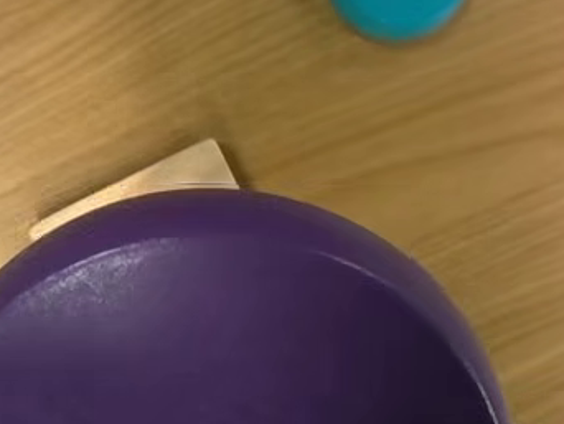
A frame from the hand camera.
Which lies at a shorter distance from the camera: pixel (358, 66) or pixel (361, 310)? That would be pixel (361, 310).
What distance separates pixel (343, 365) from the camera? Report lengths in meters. Somewhere near 0.073 m.
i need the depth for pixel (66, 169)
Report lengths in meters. 0.267 m.
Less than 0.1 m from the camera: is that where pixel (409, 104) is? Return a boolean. false
